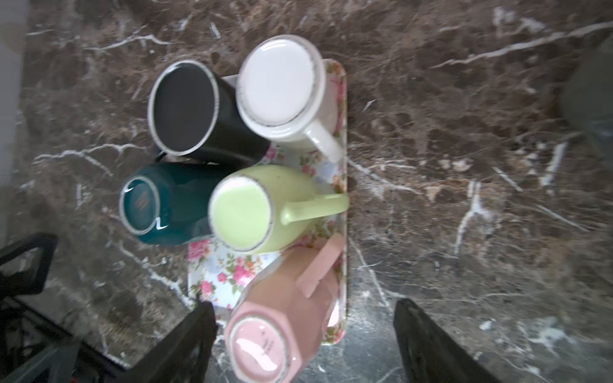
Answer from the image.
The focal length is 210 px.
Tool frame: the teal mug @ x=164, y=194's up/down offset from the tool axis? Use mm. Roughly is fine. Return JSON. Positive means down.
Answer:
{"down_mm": -6}
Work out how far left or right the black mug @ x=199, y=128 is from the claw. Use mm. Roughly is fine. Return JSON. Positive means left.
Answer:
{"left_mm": 93}
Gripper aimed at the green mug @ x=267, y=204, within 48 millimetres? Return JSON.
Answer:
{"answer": true}
